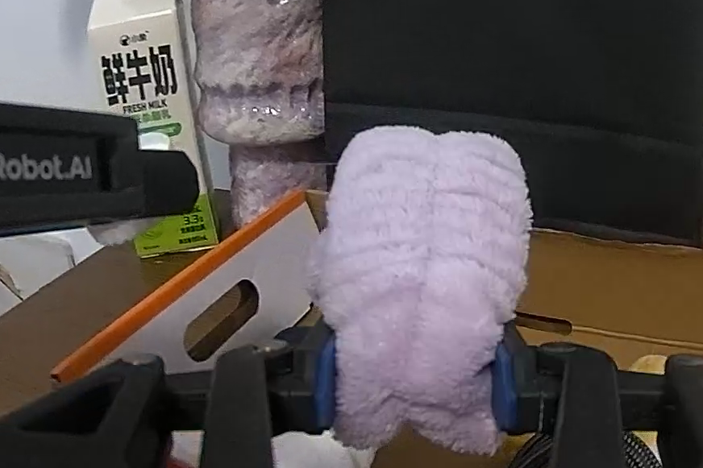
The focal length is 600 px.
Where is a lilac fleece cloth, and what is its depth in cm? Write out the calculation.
Location: (423, 246)
Edge pixels: (315, 280), (517, 300)
Size in pixels = sqrt((517 - 315)^2 + (300 - 280)^2) = 203 px
Physical size: about 4.4 cm
Depth = focal length * physical size / size in pixels = 600 * 4.4 / 203 = 13.0 cm
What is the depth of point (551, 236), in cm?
34.6
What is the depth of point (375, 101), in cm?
39.6
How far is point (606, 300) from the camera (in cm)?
34.8
